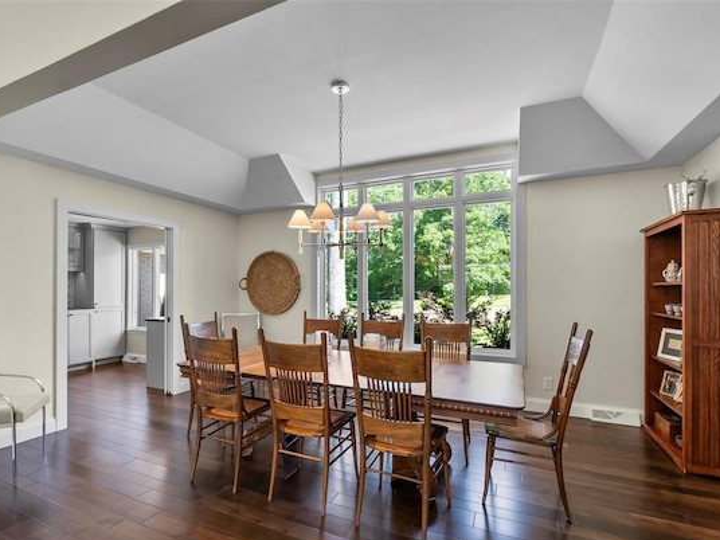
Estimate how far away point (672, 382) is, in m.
3.336
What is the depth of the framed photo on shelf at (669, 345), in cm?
332.9
